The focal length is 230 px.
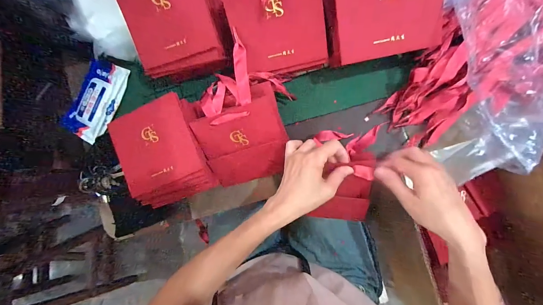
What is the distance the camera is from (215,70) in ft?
1.353

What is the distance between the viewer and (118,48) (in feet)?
1.430

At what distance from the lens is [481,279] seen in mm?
272

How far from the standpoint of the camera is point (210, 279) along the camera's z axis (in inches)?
12.37

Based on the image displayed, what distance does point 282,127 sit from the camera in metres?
0.410

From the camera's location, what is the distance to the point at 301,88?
16.29 inches

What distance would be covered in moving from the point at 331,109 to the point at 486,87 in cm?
22.2

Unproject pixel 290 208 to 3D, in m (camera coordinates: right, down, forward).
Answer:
(0.026, 0.077, 0.314)

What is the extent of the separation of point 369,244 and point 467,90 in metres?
0.372

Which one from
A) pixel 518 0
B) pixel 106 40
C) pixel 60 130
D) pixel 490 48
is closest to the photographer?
pixel 518 0

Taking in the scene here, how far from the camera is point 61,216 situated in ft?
2.688

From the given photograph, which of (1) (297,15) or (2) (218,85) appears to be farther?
(2) (218,85)

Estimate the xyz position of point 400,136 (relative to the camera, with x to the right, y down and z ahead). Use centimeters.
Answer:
(21.9, -2.8, 39.1)

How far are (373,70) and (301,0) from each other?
16.0cm

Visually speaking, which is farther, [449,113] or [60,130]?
[60,130]

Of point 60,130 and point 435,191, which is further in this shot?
point 60,130

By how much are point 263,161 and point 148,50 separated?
0.270 m

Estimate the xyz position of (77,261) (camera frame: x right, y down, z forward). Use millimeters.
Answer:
(-759, 426, 899)

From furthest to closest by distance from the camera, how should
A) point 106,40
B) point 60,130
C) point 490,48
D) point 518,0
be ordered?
point 60,130 > point 106,40 > point 490,48 > point 518,0

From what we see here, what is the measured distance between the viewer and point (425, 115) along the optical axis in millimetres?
367

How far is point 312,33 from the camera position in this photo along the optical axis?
0.352 meters

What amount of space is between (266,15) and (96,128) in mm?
400

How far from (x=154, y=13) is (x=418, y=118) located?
1.484 ft
